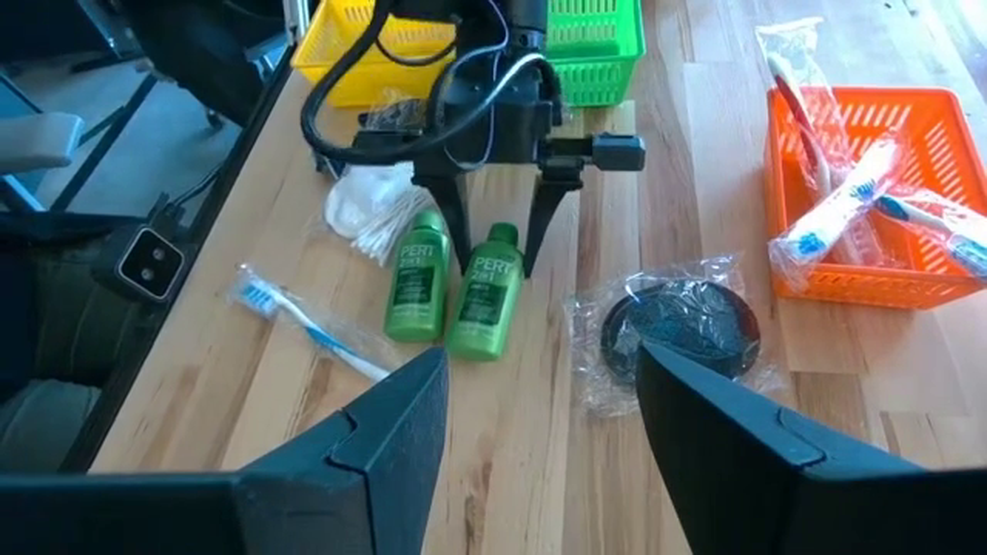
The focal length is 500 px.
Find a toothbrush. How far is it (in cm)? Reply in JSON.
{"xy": [258, 293], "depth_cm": 36.7}
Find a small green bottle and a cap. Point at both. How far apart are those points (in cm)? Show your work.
Small green bottle: pixel (417, 302), depth ≈ 33.2 cm
Cap: pixel (501, 233), depth ≈ 35.7 cm
Offset across the image ≈ 7.4 cm
Depth offset = 35.7 − 33.2 = 2.5 cm
Distance = √(offset across the image² + depth offset²) = √(7.4² + 2.5²) = 7.8 cm
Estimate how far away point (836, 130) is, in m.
0.323
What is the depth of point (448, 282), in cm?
36.6
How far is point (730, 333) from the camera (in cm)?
30.5
